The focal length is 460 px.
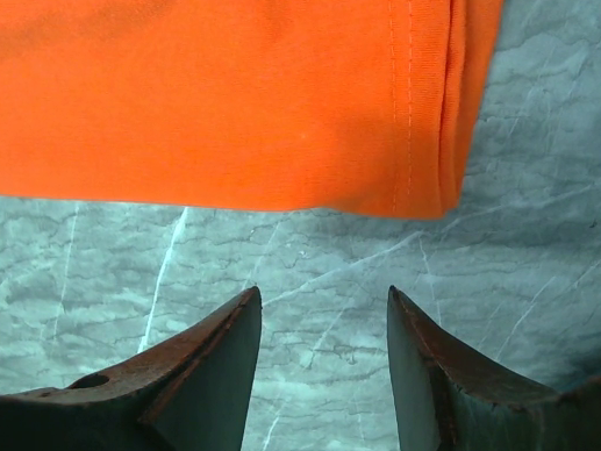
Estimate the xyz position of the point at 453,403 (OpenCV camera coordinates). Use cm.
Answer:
(2.2, 2.6, 6.3)

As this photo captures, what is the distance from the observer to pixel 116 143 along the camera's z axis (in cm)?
16.8

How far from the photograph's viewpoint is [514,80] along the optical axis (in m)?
0.139

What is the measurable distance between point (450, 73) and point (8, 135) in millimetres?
155

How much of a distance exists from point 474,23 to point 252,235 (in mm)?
107

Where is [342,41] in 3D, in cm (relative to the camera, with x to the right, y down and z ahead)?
(1.3, -5.5, 13.8)

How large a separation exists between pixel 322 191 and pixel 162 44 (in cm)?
6.9

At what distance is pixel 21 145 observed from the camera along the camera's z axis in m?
0.175

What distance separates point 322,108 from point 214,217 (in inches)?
2.46

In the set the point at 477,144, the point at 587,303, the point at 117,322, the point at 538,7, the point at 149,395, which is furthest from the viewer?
the point at 117,322

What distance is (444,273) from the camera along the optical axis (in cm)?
17.7

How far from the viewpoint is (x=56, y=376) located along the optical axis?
0.800ft

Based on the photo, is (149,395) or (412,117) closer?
(149,395)

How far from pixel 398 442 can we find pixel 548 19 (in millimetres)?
203

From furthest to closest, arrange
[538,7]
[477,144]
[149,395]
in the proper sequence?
1. [477,144]
2. [538,7]
3. [149,395]

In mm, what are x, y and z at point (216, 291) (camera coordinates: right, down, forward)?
(-36, 28, 199)

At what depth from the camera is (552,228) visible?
0.526 ft

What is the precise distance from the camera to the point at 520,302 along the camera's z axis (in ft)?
0.584

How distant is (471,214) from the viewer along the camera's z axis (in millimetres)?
163

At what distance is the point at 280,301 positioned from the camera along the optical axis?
7.75 inches

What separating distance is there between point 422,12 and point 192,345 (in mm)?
108

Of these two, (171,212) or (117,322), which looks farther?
(117,322)

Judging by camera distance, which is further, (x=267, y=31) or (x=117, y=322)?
(x=117, y=322)
